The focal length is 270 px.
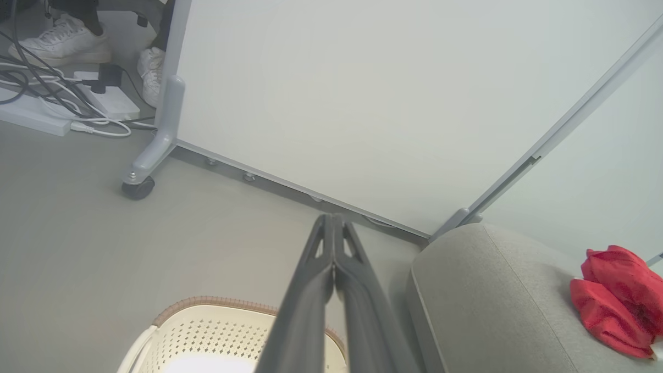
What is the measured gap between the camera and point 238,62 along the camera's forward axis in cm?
59.5

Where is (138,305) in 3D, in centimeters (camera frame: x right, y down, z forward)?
(-33.4, 20.7, 46.0)

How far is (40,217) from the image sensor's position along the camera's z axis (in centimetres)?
48.0

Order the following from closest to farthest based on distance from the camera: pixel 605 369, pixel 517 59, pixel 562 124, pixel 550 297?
pixel 605 369, pixel 550 297, pixel 517 59, pixel 562 124

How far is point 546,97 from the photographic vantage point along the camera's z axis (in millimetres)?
688

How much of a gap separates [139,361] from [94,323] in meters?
0.191

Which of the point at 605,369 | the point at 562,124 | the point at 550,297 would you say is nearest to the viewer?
the point at 605,369

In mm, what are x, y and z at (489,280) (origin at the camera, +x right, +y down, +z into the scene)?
(309, 186, 518)

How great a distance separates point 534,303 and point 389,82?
0.538 meters

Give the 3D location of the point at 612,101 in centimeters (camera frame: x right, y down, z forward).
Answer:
(78.8, -23.8, 69.8)

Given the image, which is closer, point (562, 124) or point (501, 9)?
point (501, 9)

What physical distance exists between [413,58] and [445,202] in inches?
20.34

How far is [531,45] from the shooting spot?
1.951ft

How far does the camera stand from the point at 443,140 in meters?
0.761

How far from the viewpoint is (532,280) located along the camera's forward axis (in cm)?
48.9

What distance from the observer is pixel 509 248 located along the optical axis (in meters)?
0.557

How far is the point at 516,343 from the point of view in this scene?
0.432 meters

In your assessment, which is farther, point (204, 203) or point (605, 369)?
point (204, 203)

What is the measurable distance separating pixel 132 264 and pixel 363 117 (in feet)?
1.949

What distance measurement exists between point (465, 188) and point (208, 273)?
2.600 ft

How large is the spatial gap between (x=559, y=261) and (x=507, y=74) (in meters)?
0.456

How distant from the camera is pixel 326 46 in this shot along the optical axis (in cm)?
58.1
